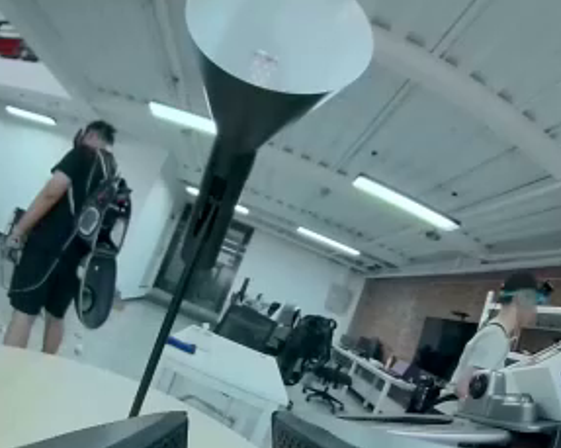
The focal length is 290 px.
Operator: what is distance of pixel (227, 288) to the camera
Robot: About 444.2 centimetres.
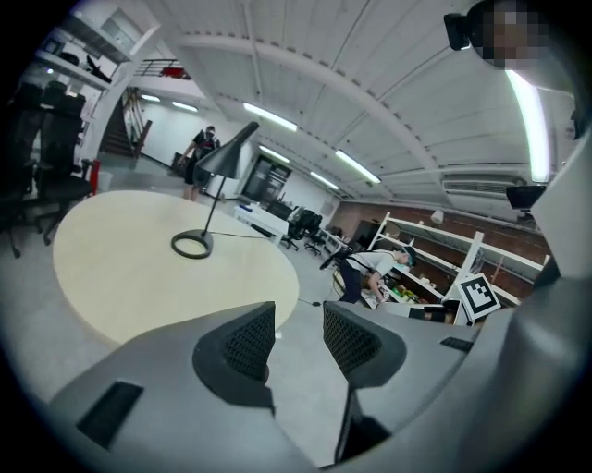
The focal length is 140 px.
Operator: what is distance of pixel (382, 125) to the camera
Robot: About 167.1 centimetres.
